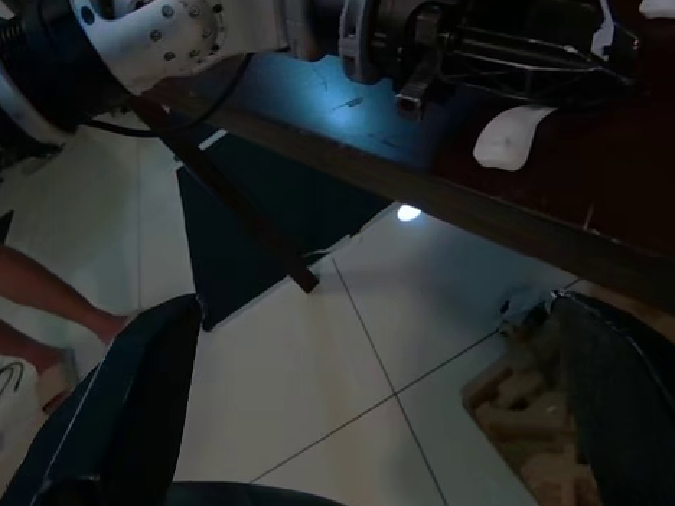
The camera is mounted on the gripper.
farther item, point (597, 398) vs point (427, 74) - Point (427, 74).
farthest of point (420, 59) and point (367, 165) - Point (367, 165).
spatial distance point (110, 351) to point (420, 59) - 0.20 metres.
point (140, 317)/point (532, 247) farther from lens - Point (532, 247).
point (110, 351) depth value - 0.09 metres.
